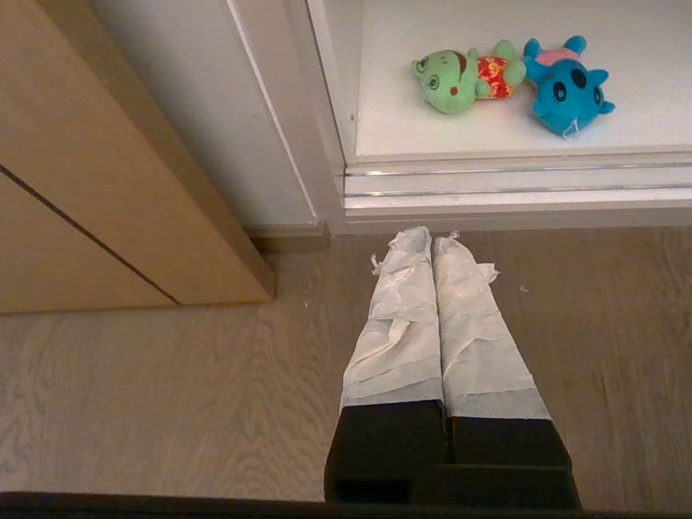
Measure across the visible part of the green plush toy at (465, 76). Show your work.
True size ≈ 18.0 cm
Opposite edges: (423, 90), (520, 59)
Apparent size = √((520 - 423)² + (90 - 59)²) = 102 px
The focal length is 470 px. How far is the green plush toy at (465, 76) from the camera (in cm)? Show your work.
Depth = focal length × true size / apparent size = 470 × 18.0 / 102 = 82.9 cm
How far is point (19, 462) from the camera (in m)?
0.730
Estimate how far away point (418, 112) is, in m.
0.855
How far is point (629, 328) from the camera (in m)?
0.741
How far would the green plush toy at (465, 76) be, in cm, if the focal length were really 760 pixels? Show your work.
Depth = focal length × true size / apparent size = 760 × 18.0 / 102 = 134.1 cm
